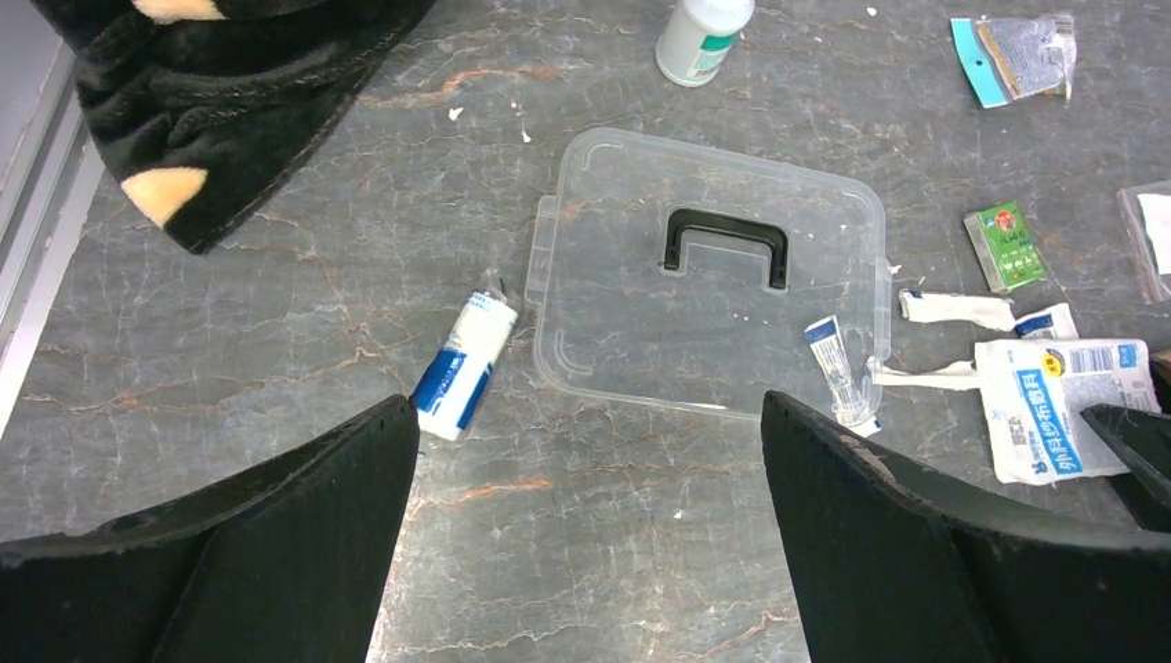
Operator: How long do you think the green packet at (997, 228) is?
Robot: Tip to tip, the green packet at (997, 228) measures about 0.056 meters.
Operator: Looking at this photo, what's the depth of the white bottle at (681, 47)?
Robot: Seen from the camera, the white bottle at (681, 47) lies at a depth of 0.381 meters.
Operator: Verify: width of the green packet at (997, 228) > 0.09 meters? Reply YES or NO.
Robot: NO
Operator: how far away is the black handle at (689, 220) from the green packet at (997, 228)
Robot: The vector from the green packet at (997, 228) to the black handle at (689, 220) has a length of 0.226 meters.
